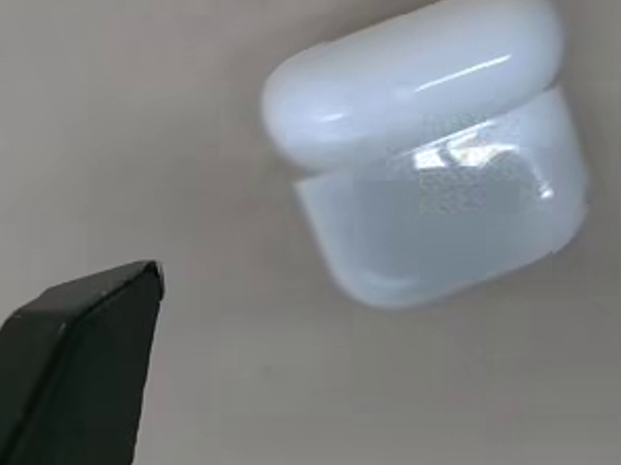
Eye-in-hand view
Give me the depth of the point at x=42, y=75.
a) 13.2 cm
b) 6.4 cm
a
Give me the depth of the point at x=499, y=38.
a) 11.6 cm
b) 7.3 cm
a
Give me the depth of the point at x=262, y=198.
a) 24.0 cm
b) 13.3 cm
b
